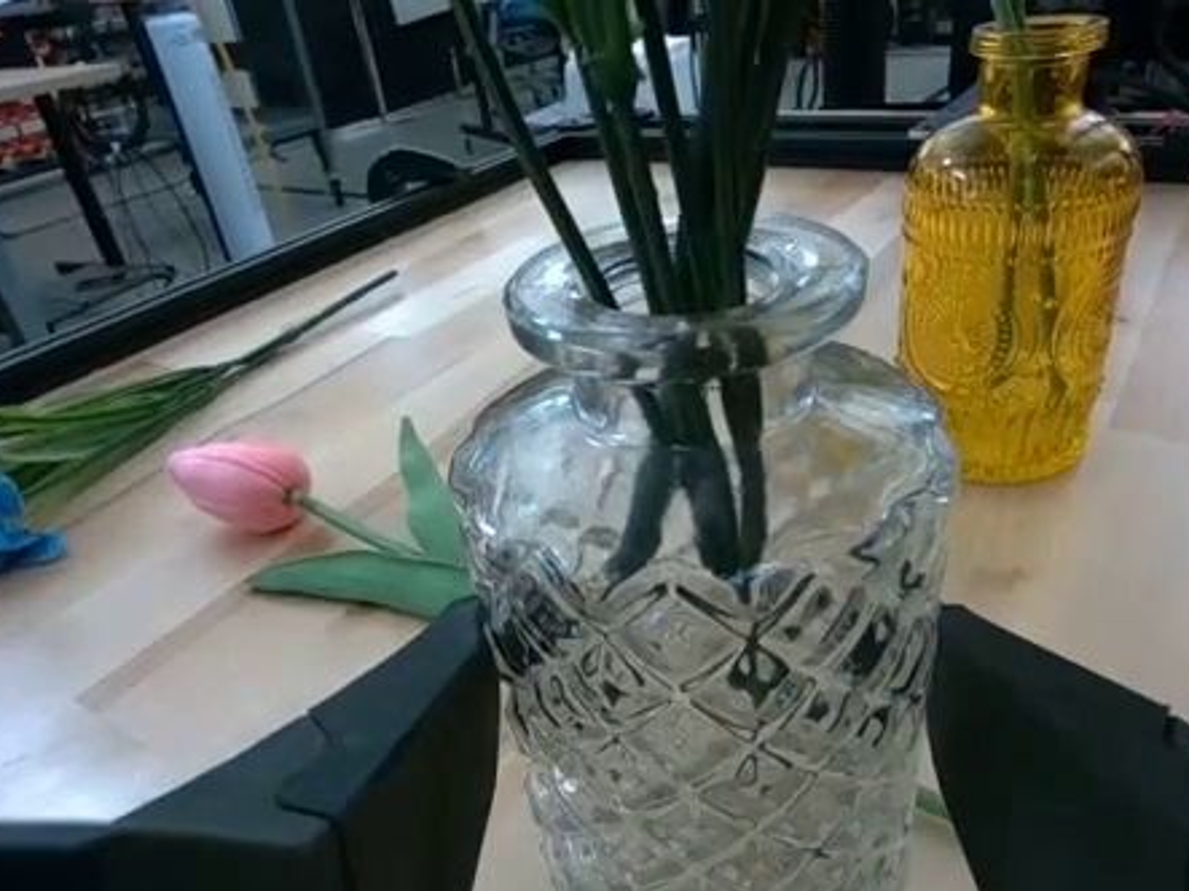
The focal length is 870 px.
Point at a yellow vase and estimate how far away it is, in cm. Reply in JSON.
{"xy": [1029, 173], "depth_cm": 23.2}
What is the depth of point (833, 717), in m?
0.091
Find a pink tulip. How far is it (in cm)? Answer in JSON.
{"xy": [240, 481], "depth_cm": 28.7}
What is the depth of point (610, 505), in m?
0.084
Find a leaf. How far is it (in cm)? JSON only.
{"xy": [430, 519], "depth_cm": 27.0}
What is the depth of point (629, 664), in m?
0.087
